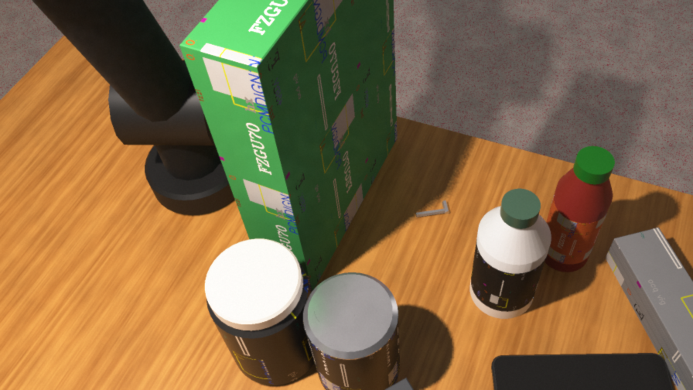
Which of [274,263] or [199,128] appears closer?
[274,263]

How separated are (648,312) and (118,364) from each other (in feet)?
1.583

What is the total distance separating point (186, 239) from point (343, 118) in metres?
0.233

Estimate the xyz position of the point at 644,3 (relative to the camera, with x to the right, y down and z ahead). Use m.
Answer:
(0.887, -0.570, 2.000)

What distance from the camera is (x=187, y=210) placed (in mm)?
710

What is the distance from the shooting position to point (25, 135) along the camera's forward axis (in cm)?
81.2

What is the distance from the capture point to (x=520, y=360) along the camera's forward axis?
1.938 feet

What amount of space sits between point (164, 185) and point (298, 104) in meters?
0.270

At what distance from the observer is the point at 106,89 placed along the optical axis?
0.850 m

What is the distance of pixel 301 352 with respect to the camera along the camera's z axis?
22.39 inches

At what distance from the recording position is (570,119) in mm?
1756

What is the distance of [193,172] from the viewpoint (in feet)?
2.289

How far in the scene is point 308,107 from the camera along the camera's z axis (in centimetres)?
50.9

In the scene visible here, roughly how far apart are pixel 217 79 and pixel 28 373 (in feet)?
1.214

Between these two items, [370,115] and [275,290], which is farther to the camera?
[370,115]

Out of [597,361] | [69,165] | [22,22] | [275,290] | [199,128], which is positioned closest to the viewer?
[275,290]

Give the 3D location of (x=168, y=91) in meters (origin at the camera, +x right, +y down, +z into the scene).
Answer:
(-0.155, -0.090, 0.586)
